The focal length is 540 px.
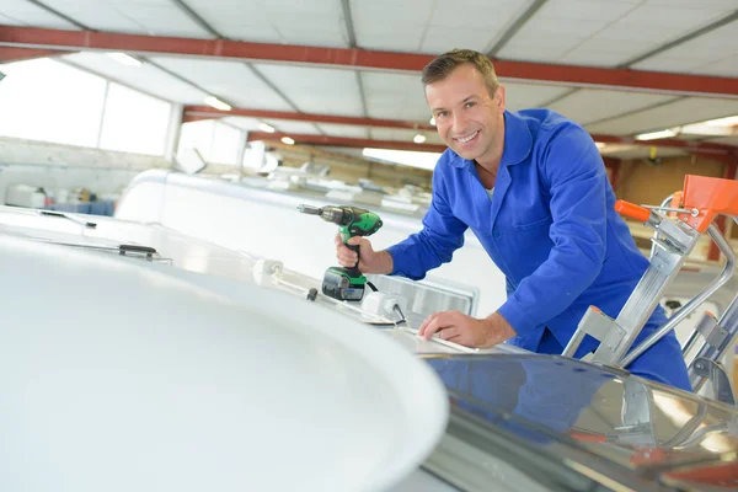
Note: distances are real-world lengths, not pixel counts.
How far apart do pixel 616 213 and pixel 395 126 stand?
10.5 metres

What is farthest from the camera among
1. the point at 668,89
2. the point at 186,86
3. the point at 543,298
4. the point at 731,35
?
the point at 186,86

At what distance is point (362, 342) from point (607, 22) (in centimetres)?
481

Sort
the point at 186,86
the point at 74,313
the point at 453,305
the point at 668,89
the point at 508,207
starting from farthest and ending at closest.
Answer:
1. the point at 186,86
2. the point at 668,89
3. the point at 453,305
4. the point at 508,207
5. the point at 74,313

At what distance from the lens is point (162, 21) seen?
5828mm

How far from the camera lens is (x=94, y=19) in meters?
6.10

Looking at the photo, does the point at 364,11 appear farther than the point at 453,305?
Yes

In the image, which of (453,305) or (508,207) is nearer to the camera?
(508,207)

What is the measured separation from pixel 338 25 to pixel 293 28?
576mm

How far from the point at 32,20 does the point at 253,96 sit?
4.14m

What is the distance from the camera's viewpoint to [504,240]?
4.77 feet

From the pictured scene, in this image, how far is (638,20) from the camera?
14.2ft

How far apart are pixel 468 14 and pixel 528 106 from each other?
149 inches

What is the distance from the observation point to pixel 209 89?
9.77m

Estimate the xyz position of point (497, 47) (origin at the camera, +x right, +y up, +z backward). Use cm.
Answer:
(129, 199, -546)

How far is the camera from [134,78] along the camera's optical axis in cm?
923

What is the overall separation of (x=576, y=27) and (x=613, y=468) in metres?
4.95

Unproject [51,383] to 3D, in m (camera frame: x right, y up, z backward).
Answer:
(-0.26, -0.11, -0.45)

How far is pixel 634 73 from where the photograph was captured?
5.83 metres

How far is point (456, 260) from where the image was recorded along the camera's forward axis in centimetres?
247

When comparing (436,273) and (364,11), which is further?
(364,11)

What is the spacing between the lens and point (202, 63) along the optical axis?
7777mm

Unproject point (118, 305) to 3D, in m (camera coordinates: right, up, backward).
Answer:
(-0.25, -0.06, -0.54)
